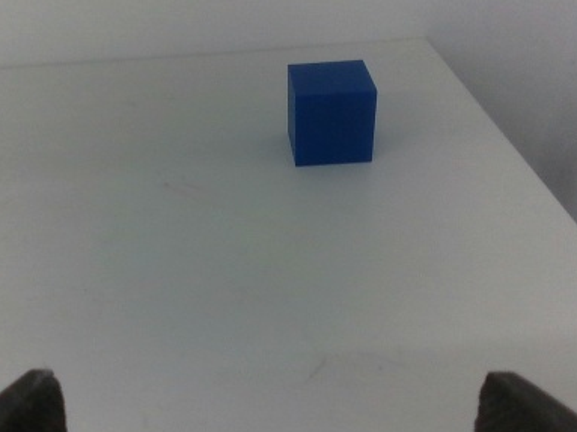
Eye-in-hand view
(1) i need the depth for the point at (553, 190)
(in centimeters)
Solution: 69.9 centimeters
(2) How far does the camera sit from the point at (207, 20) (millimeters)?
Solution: 613 millimeters
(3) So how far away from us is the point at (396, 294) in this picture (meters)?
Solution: 0.346 meters
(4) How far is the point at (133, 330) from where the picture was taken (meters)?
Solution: 0.324 meters
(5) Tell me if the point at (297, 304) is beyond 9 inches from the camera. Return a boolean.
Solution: true
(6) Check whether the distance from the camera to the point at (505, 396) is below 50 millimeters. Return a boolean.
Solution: false
